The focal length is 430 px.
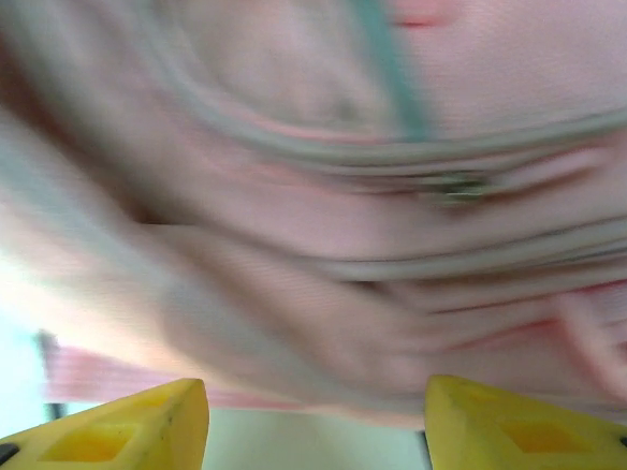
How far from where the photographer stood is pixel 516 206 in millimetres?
107

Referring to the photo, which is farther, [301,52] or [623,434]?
[301,52]

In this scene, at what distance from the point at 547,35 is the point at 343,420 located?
11.7 centimetres

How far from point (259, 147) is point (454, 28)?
0.056 metres

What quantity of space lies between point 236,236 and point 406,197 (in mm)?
44

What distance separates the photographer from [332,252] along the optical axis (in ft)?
0.346

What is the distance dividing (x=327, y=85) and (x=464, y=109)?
0.033m

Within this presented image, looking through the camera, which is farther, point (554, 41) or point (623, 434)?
point (554, 41)

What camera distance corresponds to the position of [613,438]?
0.063 metres

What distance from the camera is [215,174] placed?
0.340 feet

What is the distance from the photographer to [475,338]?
11.5 cm

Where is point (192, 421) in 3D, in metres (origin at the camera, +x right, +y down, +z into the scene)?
(-0.024, 0.037, 0.083)

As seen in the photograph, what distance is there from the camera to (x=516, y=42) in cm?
10.4

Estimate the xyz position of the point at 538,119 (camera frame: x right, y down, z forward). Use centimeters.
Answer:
(5.4, -2.8, 10.2)

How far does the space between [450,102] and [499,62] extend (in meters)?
0.016

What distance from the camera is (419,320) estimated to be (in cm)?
11.3

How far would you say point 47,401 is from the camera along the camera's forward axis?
112 millimetres

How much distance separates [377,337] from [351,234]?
29 mm

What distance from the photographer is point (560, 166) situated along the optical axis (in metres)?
0.105

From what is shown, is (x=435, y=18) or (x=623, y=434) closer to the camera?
(x=623, y=434)

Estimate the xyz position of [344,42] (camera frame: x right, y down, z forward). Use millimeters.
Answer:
(7, -46, 102)
